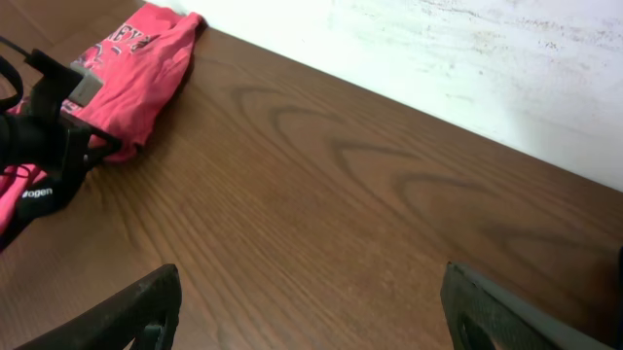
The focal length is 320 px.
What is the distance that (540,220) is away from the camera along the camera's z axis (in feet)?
0.99

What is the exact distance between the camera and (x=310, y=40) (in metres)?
0.45

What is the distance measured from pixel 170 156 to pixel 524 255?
0.44 m

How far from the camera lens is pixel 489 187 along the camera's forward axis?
331mm

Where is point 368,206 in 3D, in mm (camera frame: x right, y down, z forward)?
(66, 36, 346)

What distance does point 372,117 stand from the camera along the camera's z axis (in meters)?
0.41

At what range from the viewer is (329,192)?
0.36m

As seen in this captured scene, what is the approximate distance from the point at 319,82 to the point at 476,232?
0.960 ft

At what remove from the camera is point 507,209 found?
1.032ft

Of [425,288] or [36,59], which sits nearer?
[425,288]

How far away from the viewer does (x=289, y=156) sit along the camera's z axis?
1.329 feet

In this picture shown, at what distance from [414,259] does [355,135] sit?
169 millimetres

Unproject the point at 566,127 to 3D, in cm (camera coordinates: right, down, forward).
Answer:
(24.2, -4.3, 29.4)

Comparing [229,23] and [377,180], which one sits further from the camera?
[229,23]

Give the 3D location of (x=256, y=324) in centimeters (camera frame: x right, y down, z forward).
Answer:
(-5.0, 14.5, 30.1)

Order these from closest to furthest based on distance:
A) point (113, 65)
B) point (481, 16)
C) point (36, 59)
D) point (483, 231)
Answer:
point (481, 16), point (483, 231), point (36, 59), point (113, 65)

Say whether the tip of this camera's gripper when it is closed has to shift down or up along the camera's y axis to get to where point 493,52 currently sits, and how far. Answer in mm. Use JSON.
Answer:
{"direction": "up", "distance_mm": 146}

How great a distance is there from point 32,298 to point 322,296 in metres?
0.34

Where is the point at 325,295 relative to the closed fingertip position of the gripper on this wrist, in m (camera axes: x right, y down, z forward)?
(0.017, 0.083, 0.210)

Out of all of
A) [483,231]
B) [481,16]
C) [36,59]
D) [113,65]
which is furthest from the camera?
[113,65]

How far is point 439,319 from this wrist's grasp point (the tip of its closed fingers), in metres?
0.23

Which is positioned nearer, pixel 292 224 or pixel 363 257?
pixel 363 257

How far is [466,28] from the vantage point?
0.29 m

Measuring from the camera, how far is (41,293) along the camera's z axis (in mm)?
364

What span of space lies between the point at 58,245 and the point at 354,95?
434 mm

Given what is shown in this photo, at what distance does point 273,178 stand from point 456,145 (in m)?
0.22

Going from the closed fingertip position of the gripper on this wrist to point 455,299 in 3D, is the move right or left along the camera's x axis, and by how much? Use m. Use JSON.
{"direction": "right", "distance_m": 0.042}
